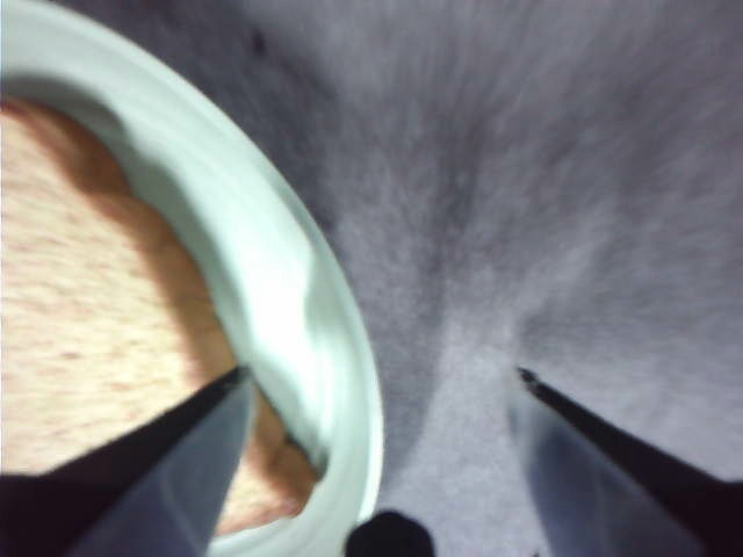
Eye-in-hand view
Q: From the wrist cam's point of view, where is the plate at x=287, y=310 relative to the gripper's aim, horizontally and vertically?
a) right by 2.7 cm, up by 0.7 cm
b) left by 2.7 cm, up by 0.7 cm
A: b
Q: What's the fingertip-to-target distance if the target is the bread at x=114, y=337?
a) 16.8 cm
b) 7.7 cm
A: b
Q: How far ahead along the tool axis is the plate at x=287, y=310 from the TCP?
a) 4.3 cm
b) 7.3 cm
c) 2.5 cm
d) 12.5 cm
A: c
